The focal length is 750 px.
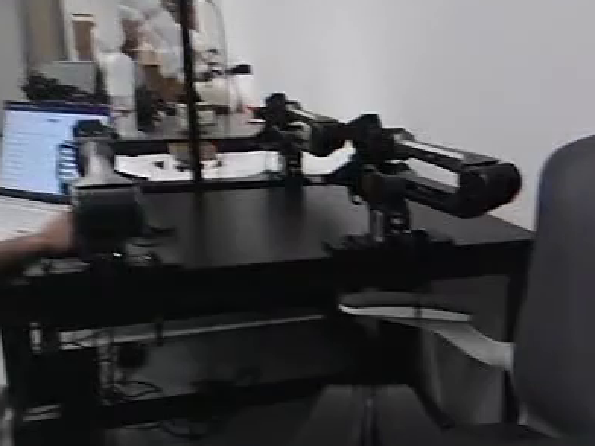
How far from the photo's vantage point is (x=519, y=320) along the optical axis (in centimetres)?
134.0

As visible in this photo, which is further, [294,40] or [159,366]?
[294,40]

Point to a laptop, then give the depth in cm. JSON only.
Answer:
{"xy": [35, 152], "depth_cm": 179.9}

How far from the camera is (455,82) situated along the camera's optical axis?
1.76 meters

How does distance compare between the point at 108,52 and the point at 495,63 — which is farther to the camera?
the point at 108,52

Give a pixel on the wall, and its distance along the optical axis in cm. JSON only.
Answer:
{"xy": [480, 15], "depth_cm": 162.7}

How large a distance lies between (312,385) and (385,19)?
43.72 inches

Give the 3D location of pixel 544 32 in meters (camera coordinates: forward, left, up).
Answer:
(1.411, -0.469, 0.362)

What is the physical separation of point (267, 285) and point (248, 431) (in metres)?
0.88

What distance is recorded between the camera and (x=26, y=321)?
1296mm

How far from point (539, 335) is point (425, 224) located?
1.319ft

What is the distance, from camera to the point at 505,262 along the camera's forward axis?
4.927 ft

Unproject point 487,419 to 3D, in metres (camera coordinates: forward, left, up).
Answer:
(1.846, -0.477, -0.493)

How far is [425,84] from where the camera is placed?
1.92m

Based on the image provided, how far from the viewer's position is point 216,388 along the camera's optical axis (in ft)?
7.53

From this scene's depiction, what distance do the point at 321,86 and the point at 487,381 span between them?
4.315ft

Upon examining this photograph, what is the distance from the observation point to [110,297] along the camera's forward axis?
1.32 meters

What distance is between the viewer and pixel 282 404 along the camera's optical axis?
228.6cm
